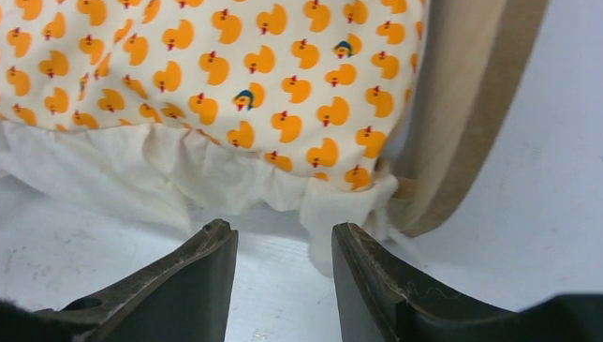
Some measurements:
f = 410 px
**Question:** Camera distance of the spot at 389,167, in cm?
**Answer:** 21.8

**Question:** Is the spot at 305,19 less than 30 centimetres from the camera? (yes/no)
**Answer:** yes

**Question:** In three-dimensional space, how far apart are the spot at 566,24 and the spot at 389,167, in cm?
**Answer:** 28.7

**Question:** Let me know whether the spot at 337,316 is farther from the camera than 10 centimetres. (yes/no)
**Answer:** yes

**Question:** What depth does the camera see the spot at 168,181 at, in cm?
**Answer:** 24.1

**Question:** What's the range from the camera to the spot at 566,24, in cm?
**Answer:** 37.9

